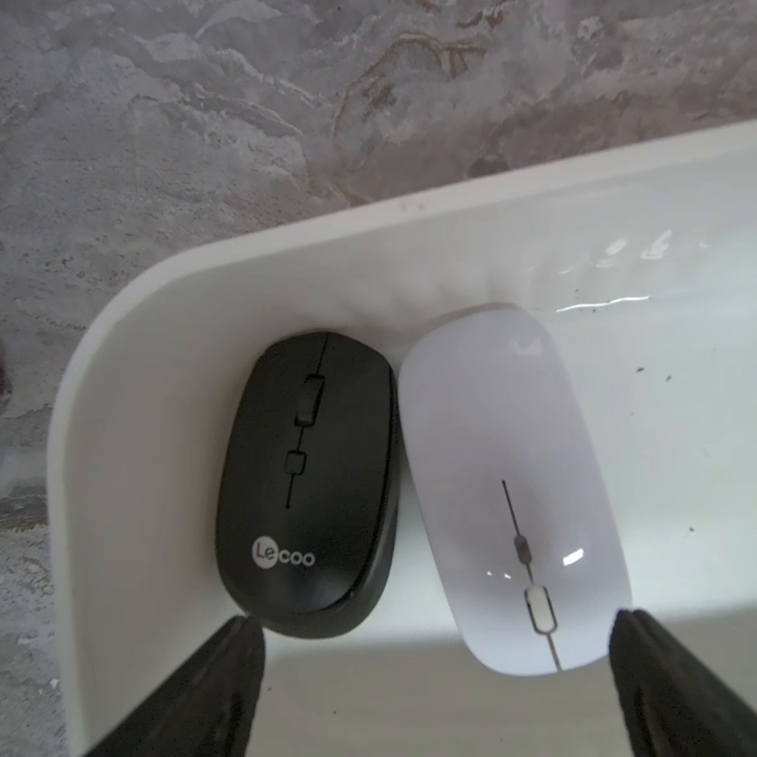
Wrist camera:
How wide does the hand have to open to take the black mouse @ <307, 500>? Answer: 5.5 cm.
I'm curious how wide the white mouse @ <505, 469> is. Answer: 5.5 cm.
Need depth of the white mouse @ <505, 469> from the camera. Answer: 12.8 cm.
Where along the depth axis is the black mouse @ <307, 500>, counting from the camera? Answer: 12.8 cm.
